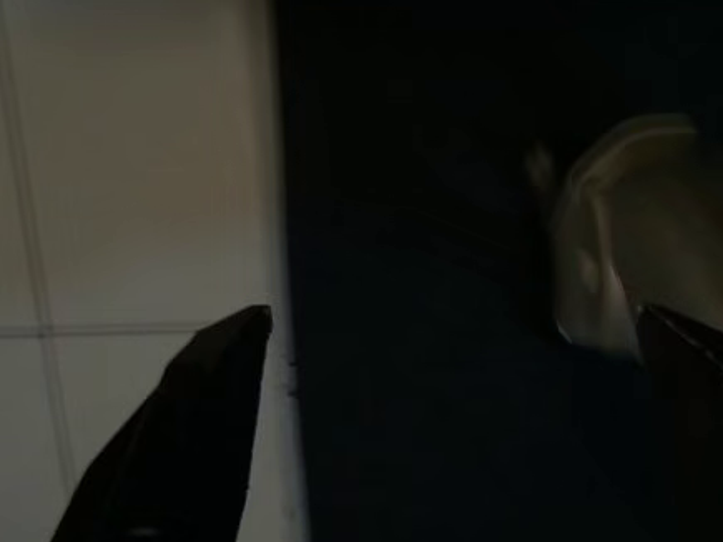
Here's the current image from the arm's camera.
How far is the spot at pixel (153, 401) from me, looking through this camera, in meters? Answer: Estimated at 0.084 m.
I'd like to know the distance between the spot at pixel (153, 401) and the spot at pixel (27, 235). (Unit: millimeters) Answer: I'd say 648 mm.
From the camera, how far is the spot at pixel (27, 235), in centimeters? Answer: Roughly 66.1 cm.
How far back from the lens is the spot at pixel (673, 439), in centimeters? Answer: That's 9.3 cm.
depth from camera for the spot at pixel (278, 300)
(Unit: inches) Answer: Roughly 25.8 in from the viewpoint.
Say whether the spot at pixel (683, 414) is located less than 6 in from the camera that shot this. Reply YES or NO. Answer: YES.
